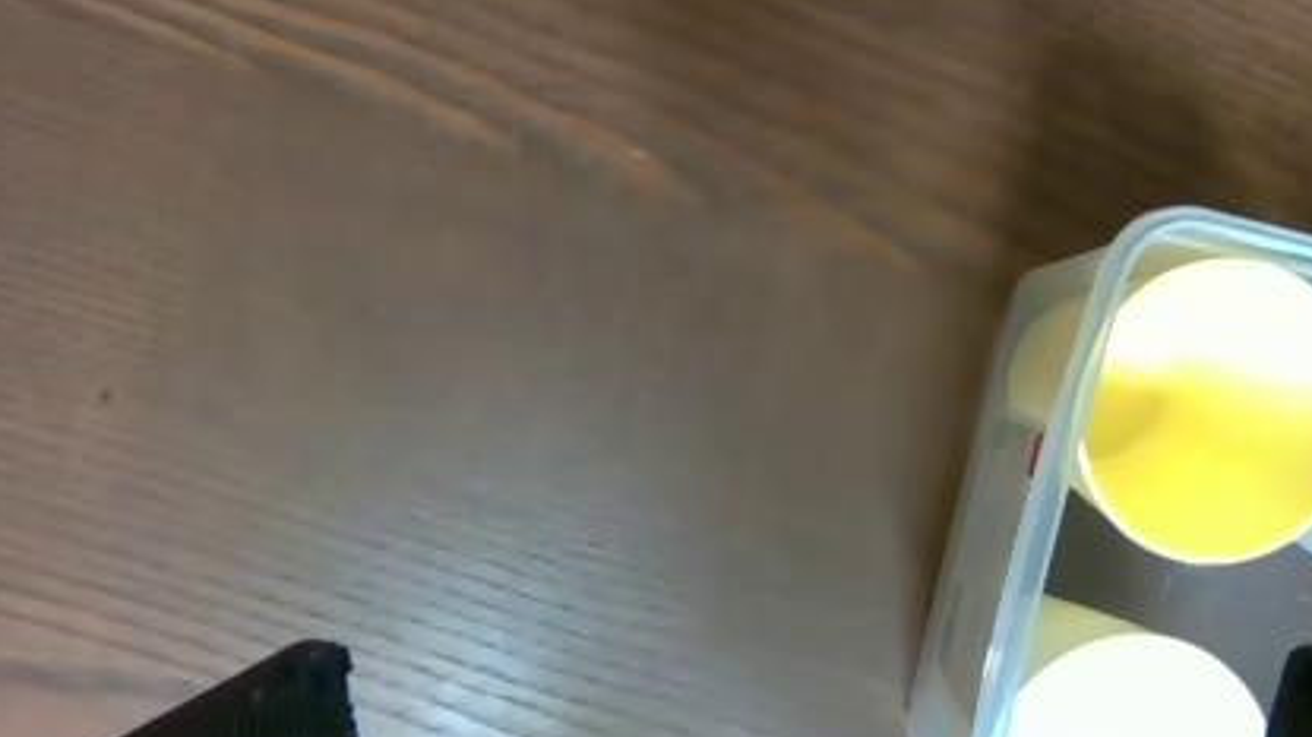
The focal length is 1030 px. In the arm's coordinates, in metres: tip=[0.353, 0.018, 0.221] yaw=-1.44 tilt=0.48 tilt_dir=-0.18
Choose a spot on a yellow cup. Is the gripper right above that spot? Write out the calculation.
Yellow cup: at (1221, 431)
Going straight down, the gripper lands at: (681, 440)
Gap right in the image ~ 0.157 m
Gap up in the image ~ 0.007 m
Image right, in the arm's axes = (cos(yaw), sin(yaw)) = (cos(-1.44), sin(-1.44)) = (0.130, -0.991)
Image up, in the arm's axes = (-sin(yaw), cos(yaw)) = (0.991, 0.130)
Move = gap right * image right + gap up * image up = 0.157 * (0.130, -0.991) + 0.007 * (0.991, 0.130) = (0.027, -0.155) m
Goal = tip + move = (0.353, 0.018) + (0.027, -0.155) = (0.380, -0.137) m
Length of the move = sqrt(0.027**2 + (-0.155)**2) = 0.157 m
Lined up (within 0.02 m)? 0.157 >= 0.02, so no
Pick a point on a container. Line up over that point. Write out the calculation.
Container: at (1278, 602)
Going straight down, the gripper lands at: (681, 440)
Gap right in the image ~ 0.205 m
Gap up in the image ~ -0.056 m
Image right, in the arm's axes = (cos(yaw), sin(yaw)) = (cos(-1.44), sin(-1.44)) = (0.130, -0.991)
Image up, in the arm's axes = (-sin(yaw), cos(yaw)) = (0.991, 0.130)
Move = gap right * image right + gap up * image up = 0.205 * (0.130, -0.991) + (-0.056) * (0.991, 0.130) = (-0.029, -0.210) m
Goal = tip + move = (0.353, 0.018) + (-0.029, -0.210) = (0.324, -0.192) m
Length of the move = sqrt((-0.029)**2 + (-0.210)**2) = 0.212 m
Lined up already (within 0.02 m)? 0.212 >= 0.02, so no
